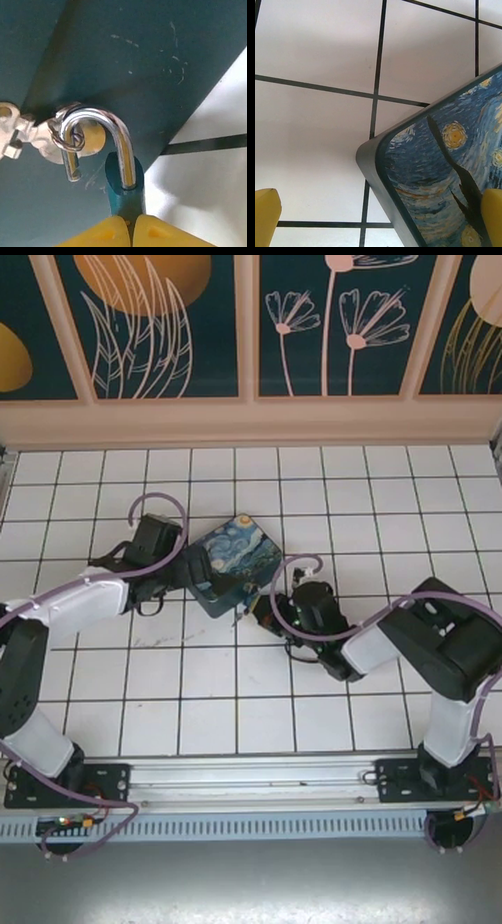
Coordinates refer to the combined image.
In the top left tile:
[request] What's the straight distance from the painted box @ x=151, y=19 over to the padlock @ x=125, y=186 (inches)?
[reply] Around 1.8 inches.
[request] Give the depth of the padlock @ x=125, y=186 relative to the camera. Give it in inches.
[reply] Around 3.7 inches.
[request] does point x=24, y=218 sit closer to the lens than point x=32, y=159 does
True or false?
[reply] False.
[request] Assess if point x=203, y=103 is at a larger distance from the camera than the painted box @ x=151, y=19. True or false?
[reply] True.
[request] Depth to point x=71, y=83, please. Give it in inches.
[reply] Around 3.4 inches.
[request] Give me the range from the camera to point x=15, y=155. Give it in inches.
[reply] Around 3.8 inches.
[request] Need the farther of point x=2, y=239 and point x=216, y=74 from the camera.
[reply] Point x=2, y=239.
